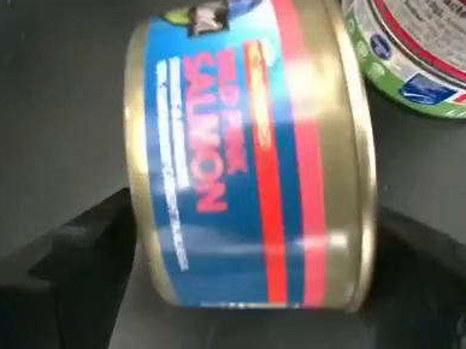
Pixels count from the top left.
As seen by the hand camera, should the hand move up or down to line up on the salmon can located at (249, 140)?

Go up to aim at the salmon can located at (249, 140).

